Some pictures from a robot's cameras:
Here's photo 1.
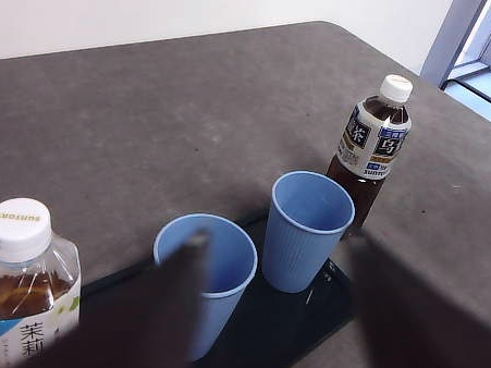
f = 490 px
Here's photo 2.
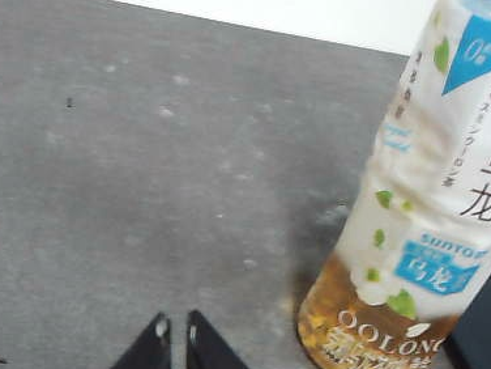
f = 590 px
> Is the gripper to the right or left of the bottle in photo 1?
right
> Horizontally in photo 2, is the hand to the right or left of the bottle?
left
